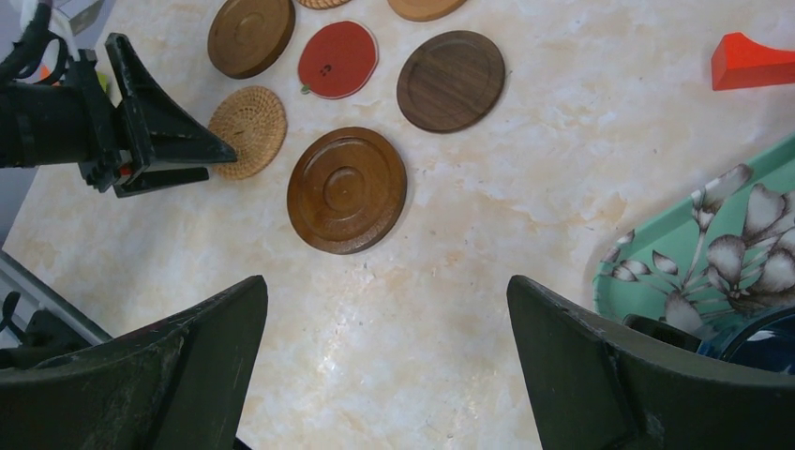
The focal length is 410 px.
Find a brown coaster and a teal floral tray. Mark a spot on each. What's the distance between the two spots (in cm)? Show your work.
Brown coaster: at (346, 191), depth ≈ 34.3 cm
Teal floral tray: at (699, 267), depth ≈ 24.0 cm
Gap across the image ≈ 23.0 cm
Depth gap = 34.3 - 24.0 = 10.3 cm
Straight-line distance = √(gap across the image² + depth gap²) = √(23.0² + 10.3²) = 25.2 cm
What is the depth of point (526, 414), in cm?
26.2
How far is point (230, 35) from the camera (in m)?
0.44
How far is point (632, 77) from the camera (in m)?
0.28
